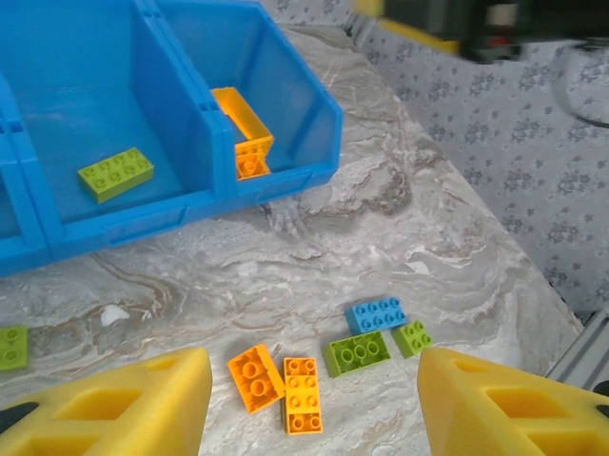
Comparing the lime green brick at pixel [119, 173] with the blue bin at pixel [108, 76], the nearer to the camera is the lime green brick.
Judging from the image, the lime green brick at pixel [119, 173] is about 0.07 m long.
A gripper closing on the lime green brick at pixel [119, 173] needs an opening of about 0.04 m.
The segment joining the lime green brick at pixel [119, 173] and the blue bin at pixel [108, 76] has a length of 0.14 m.
